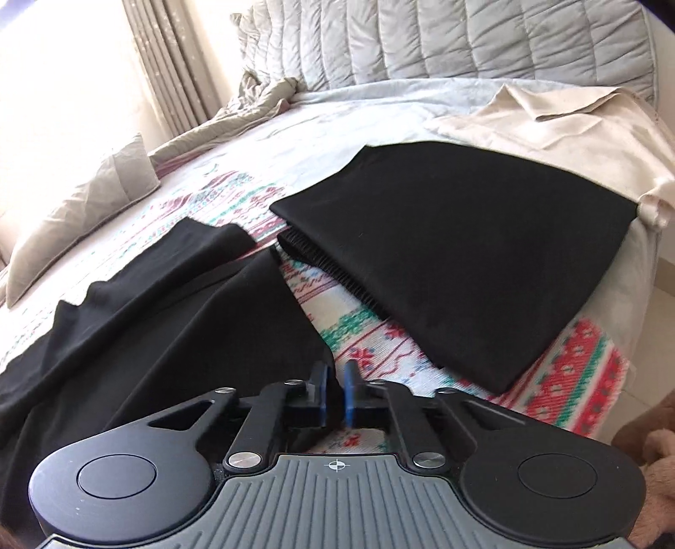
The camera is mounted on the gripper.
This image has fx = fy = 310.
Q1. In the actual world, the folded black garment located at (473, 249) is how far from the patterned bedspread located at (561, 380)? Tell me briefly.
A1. Straight line: 3.9 inches.

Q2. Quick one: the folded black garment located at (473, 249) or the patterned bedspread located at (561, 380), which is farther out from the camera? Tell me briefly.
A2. The folded black garment, it's more distant.

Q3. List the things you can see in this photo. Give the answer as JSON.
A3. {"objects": ["black cloths", "patterned bedspread", "beige cloth", "quilted headboard or cushion", "pillow", "curtain", "gripper", "tiled floor", "fuzzy brown item"]}

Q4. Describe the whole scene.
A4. A gripper with black fingers and a grey ribbed body reaches toward a bed with a colorful patterned cover. Black fabric is laid out on the bed, some of it neatly folded, with a beige cloth nearby. A pillow, a curtain and a grey quilted surface are visible farther back.

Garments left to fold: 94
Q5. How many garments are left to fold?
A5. There are 94 garments left to fold.

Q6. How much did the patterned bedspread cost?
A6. Can't tell from the photo.

